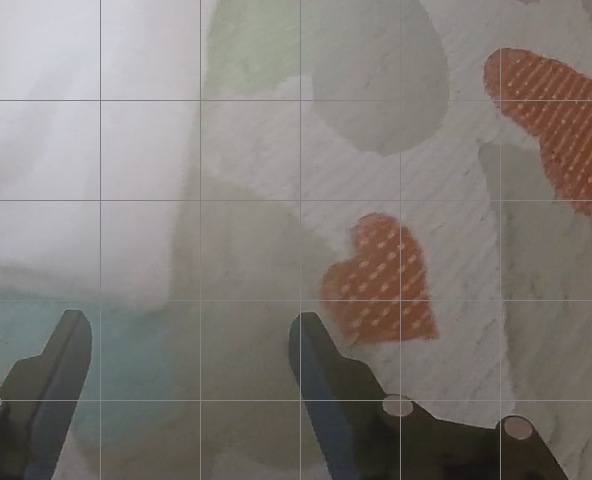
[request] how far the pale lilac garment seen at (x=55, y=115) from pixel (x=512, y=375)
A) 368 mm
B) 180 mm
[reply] B
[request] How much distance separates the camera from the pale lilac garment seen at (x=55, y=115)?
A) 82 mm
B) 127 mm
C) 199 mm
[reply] B
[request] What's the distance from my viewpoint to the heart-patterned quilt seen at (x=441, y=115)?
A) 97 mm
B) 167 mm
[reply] B
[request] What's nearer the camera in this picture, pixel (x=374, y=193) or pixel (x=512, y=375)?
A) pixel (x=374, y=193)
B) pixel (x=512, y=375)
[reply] B
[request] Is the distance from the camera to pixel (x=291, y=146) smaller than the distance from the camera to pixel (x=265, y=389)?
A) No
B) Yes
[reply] A
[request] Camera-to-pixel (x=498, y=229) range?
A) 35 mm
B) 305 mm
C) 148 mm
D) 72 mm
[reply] C
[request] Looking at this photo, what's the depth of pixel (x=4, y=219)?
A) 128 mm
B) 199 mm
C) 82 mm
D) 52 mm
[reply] A
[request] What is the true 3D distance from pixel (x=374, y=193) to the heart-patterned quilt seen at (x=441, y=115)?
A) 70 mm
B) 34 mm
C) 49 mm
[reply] C
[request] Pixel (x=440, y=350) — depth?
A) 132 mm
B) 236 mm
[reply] A
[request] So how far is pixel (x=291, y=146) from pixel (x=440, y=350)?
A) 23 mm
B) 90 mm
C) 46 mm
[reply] B
